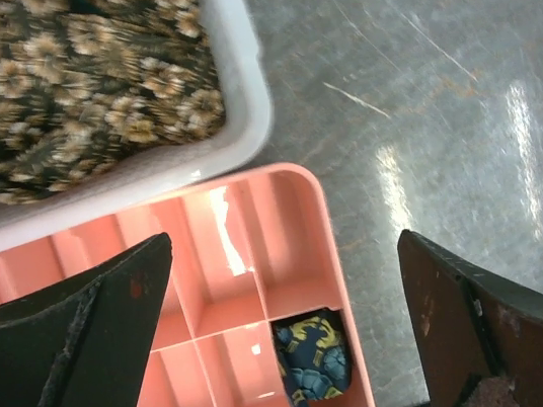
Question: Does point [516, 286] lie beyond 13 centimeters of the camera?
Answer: no

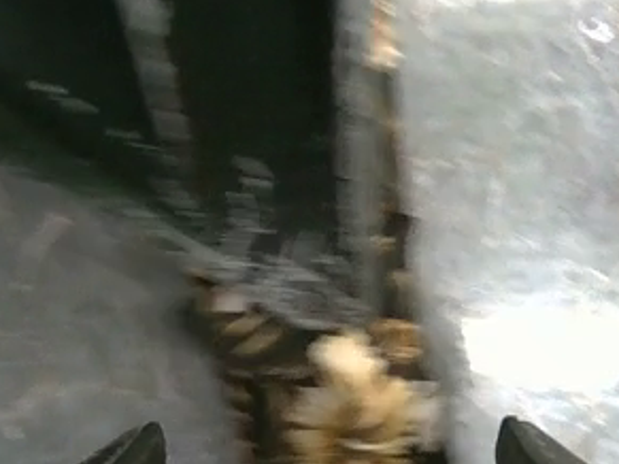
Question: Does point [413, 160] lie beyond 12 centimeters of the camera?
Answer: yes

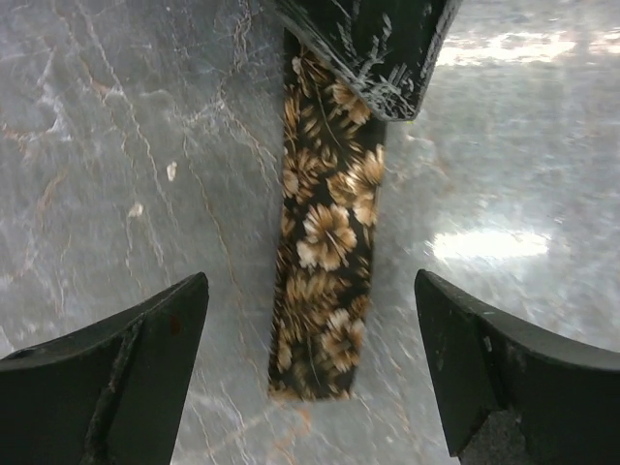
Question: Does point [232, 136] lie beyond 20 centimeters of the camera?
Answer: no

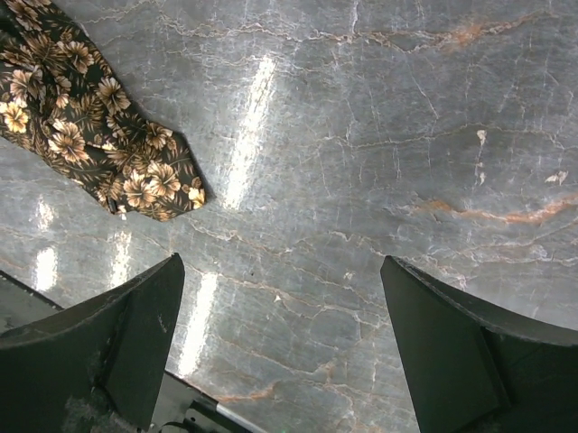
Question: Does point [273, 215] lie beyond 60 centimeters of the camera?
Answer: no

